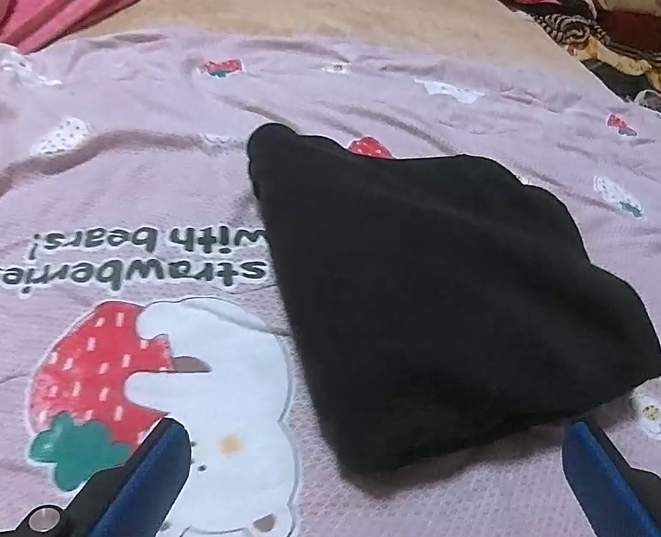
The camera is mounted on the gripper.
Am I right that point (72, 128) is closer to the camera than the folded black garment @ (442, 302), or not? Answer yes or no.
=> No.
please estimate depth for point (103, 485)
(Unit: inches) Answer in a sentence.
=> The distance between the camera and point (103, 485) comes out to 3 inches.
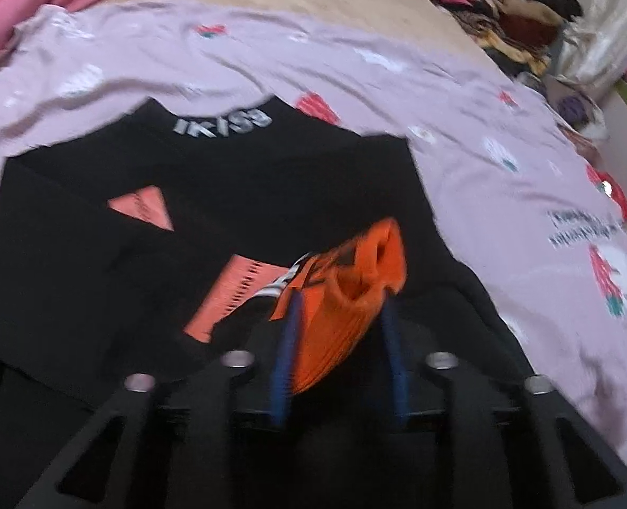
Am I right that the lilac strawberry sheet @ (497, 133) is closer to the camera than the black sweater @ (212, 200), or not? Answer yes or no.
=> No.
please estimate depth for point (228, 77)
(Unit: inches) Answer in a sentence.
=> The distance between the camera and point (228, 77) comes out to 14 inches.
